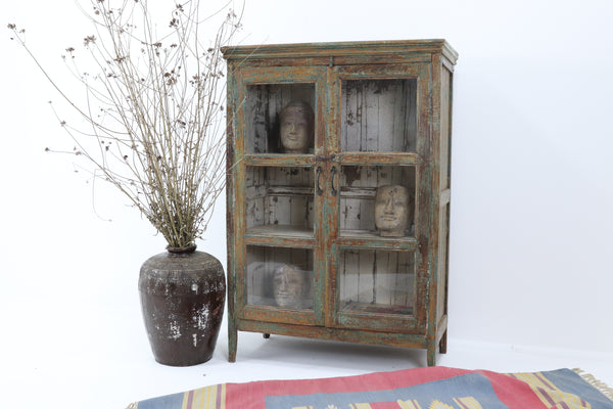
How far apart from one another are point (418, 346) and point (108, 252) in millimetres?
2131

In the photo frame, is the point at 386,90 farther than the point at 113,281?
No

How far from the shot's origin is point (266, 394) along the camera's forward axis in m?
2.77

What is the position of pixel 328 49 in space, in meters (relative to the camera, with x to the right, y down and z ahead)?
(0.10, -0.70, 3.06)

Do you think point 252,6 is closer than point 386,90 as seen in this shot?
No

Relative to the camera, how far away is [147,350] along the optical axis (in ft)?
11.5

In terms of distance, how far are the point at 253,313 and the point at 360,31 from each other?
1.59 metres

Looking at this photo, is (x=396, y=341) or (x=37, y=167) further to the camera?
(x=37, y=167)

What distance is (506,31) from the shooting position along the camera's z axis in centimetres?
343

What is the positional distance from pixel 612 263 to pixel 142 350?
2.44m

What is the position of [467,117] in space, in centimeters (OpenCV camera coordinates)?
(84, -45, 350)

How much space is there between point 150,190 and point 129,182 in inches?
27.4

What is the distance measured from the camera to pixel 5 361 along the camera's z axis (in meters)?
3.32

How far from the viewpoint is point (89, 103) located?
411 centimetres

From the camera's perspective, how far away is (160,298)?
3.20 metres

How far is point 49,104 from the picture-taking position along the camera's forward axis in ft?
13.9

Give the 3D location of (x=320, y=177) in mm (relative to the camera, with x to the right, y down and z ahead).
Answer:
(64, -126, 3141)

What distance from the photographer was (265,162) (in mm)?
3219

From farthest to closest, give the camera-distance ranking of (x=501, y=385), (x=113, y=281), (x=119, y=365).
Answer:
(x=113, y=281)
(x=119, y=365)
(x=501, y=385)

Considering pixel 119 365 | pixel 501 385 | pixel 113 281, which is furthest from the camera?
pixel 113 281

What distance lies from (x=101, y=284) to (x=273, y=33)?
6.28ft

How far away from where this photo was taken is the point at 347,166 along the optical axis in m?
3.12

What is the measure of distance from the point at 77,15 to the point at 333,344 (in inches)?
98.3
